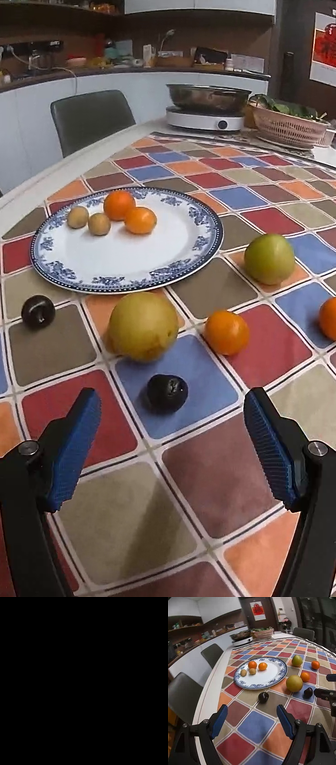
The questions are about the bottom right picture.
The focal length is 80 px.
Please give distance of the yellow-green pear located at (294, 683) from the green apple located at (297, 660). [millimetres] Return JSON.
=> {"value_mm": 137}
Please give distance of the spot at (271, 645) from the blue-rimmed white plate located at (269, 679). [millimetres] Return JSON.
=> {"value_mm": 418}
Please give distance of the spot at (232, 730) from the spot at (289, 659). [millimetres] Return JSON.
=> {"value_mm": 382}
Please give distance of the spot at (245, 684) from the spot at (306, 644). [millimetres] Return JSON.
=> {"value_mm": 600}
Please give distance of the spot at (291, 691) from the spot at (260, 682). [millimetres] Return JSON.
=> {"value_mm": 110}
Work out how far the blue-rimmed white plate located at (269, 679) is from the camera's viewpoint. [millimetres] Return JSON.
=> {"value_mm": 267}
